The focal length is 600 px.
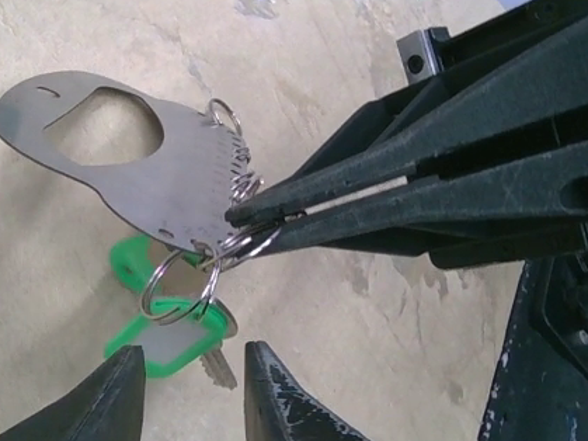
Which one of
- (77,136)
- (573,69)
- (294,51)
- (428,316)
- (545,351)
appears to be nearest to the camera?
(573,69)

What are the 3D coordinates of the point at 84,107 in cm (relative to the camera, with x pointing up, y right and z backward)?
(4.6, -8.5, -23.8)

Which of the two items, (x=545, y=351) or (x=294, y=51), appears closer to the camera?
(x=294, y=51)

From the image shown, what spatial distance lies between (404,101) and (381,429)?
0.504 ft

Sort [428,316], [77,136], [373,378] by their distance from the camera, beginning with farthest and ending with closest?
[428,316] > [373,378] > [77,136]

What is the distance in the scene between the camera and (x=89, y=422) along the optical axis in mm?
88

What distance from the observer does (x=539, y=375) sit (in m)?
0.376

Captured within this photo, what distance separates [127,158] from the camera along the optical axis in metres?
0.242

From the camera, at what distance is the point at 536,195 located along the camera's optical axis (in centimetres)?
14.6

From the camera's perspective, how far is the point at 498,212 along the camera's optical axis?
147 millimetres

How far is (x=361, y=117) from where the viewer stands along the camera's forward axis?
0.192 m

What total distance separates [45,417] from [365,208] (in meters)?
0.085

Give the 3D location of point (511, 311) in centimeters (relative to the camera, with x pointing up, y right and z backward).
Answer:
(-5.8, 13.5, -39.4)

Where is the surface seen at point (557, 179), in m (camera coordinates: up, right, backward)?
(0.009, 0.059, -0.145)

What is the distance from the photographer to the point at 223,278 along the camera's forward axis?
24.9 centimetres

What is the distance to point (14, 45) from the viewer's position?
229 mm

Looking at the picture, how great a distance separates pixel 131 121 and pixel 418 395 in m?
0.189

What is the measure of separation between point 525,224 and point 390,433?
0.468 ft

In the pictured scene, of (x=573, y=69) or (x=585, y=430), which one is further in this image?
(x=585, y=430)

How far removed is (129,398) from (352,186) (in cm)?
7.0

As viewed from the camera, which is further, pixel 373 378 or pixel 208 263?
pixel 373 378

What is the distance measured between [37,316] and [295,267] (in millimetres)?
125

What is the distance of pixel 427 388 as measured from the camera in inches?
12.09
